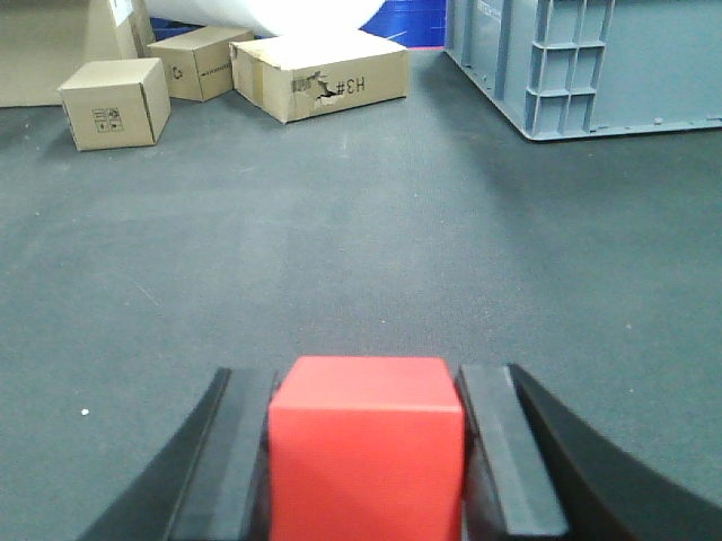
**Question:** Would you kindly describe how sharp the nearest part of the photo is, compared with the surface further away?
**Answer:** Blurry up close, sharper further away.

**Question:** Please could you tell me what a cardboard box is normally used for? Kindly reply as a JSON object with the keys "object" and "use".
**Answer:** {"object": "cardboard box", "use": "packing, storing or shipping goods"}

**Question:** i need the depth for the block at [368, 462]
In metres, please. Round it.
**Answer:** 0.09 m

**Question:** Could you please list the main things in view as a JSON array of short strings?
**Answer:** ["red block", "gripper fingers", "cardboard boxes", "blue-grey plastic crate", "dark blue object", "large white rounded object", "dark work surface"]

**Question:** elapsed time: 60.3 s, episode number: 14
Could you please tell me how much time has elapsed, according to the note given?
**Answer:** The elapsed time is 60.3 s.

